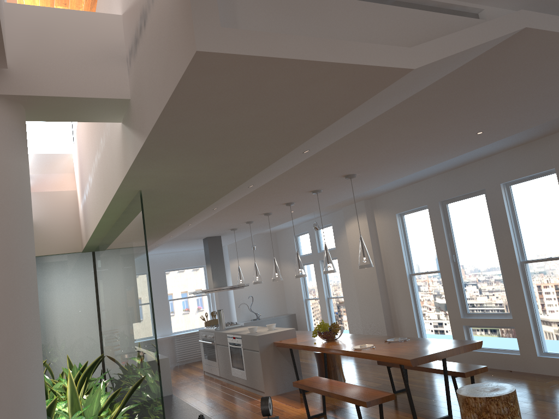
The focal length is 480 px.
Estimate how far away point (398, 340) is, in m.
5.31
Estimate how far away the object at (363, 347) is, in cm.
517.6
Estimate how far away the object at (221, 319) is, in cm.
850.8
